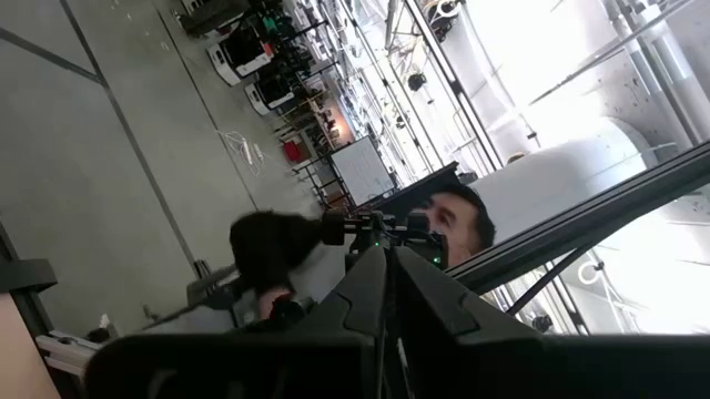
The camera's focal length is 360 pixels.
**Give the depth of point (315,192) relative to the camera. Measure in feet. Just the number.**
13.4

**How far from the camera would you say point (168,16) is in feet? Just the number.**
9.7

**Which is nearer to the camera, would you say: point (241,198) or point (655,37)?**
point (655,37)

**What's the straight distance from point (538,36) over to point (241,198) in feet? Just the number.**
8.3

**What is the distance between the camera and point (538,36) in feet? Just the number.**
8.9

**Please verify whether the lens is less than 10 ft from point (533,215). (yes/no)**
Yes

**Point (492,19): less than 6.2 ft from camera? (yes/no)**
No

